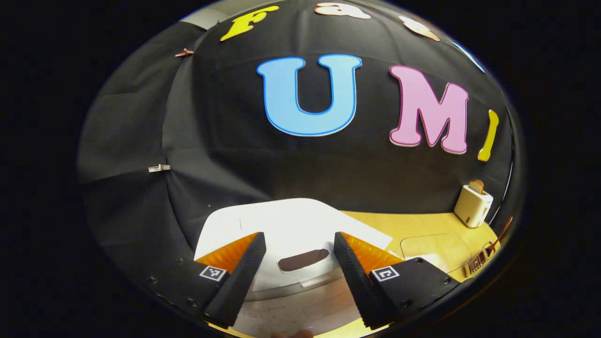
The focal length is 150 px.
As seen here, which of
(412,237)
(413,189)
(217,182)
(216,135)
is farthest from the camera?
(217,182)

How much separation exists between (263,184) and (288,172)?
140mm

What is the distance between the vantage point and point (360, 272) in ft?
0.247

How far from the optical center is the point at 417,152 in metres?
0.389

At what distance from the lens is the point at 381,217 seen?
535mm

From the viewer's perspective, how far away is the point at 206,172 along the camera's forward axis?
58.9cm

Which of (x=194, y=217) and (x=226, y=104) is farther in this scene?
(x=194, y=217)

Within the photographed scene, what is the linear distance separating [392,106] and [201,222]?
0.935 meters

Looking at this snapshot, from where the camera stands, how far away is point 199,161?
0.569m

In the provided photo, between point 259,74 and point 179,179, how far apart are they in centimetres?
59.0

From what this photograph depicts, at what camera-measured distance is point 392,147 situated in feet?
1.343

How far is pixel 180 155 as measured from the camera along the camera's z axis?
51.1cm

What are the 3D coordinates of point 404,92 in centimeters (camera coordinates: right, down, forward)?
(31.4, -27.3, 30.9)

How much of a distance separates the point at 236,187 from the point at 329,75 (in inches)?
24.80

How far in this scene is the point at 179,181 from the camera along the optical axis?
0.511 m

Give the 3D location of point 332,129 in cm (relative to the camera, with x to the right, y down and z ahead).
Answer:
(9.5, -14.5, 42.7)

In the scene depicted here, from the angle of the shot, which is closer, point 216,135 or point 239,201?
point 216,135
